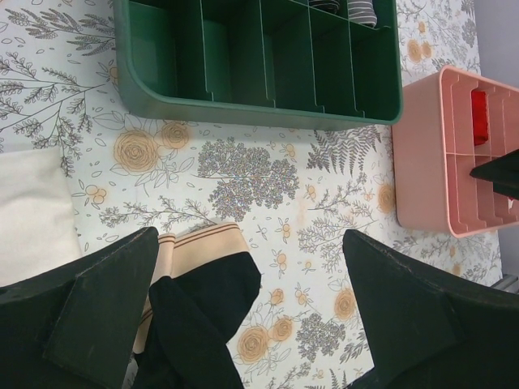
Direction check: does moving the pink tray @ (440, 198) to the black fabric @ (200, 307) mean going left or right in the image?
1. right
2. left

2.

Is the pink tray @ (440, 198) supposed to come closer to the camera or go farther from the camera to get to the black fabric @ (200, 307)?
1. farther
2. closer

2.

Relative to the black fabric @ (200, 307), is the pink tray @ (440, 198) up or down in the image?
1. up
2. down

1.

